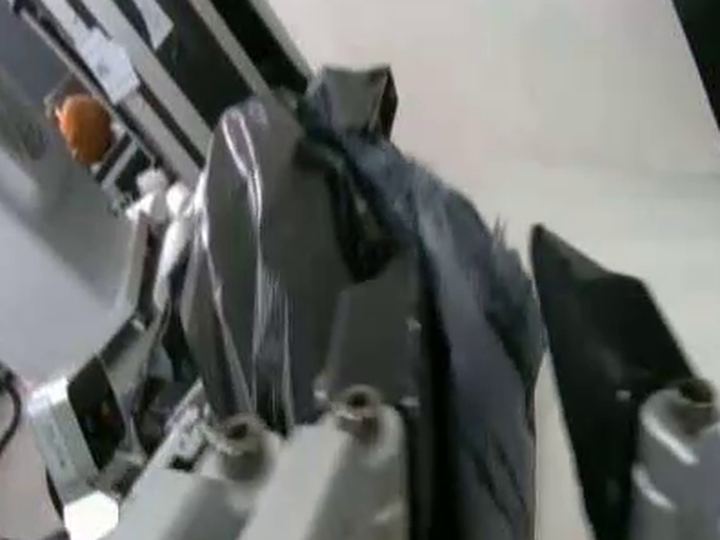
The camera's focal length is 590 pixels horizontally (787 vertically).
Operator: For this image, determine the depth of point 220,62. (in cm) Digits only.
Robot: 137.8
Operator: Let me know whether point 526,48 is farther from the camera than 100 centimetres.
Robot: nope
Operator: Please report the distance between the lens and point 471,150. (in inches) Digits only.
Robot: 30.9
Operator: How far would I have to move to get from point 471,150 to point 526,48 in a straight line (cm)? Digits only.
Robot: 20.0
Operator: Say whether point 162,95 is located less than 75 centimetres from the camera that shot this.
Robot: nope
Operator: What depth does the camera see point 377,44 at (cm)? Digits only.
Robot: 77.5
